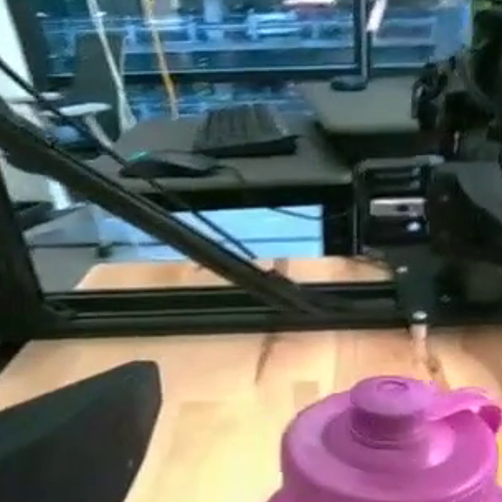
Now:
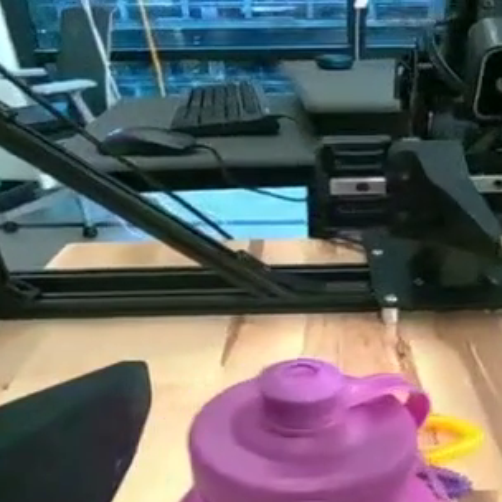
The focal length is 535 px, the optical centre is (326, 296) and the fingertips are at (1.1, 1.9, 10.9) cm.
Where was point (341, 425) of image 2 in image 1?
[427, 437]
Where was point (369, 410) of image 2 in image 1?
[450, 423]
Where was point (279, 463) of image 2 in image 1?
[369, 473]
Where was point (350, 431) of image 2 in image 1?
[435, 444]
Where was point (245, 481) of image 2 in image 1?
[337, 490]
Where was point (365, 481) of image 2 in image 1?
[452, 492]
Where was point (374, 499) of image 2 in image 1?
out of view
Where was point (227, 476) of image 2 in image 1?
[320, 485]
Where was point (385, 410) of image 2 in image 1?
[465, 423]
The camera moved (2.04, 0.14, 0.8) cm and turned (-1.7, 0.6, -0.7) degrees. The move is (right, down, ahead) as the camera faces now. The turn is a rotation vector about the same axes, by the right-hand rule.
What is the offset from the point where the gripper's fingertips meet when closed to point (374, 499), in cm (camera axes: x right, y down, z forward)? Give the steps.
In image 1: out of view, so can't triangulate
Depth by eye ≈ 11.5 cm
Right of the camera = (x - centre x) * depth / focal length = (374 - 326) * 11.5 / 535 = 1.0 cm
Down from the camera = (y - centre y) * depth / focal length = (499 - 296) * 11.5 / 535 = 4.4 cm
From the fingertips = (right, down, depth) - fingertips = (1.0, 4.4, 11.5) - (1.1, 1.9, 10.9) = (-0.1, 2.5, 0.6) cm
Between the fingers? no
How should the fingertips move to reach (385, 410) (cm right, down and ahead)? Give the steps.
In image 1: (465, 423)
Lens distortion: small
With the camera's turn undone = (465, 423) rotated by (1.7, -0.6, 0.7) degrees = (457, 408)
Disparity in x = 457 - 385 = 72 px
Pixels from centre = 457 - 326 = 131 px
Depth = (focal length * move right - pixels from centre * move ahead) / disparity = (535 * 2.04 - 131 * 0.8) / 72 = (1091.4 - 104.8) / 72 = 986.6 / 72 = 13.7 cm
Right of the camera = (x - centre x) * depth / focal length = (385 - 326) * 13.7 / 535 = 1.5 cm
Down from the camera = (y - centre y) * depth / focal length = (410 - 296) * 13.7 / 535 = 2.9 cm
From the fingertips = (right, down, depth) - fingertips = (1.5, 2.9, 13.7) - (1.1, 1.9, 10.9) = (0.4, 1.0, 2.8) cm
Between the fingers? no
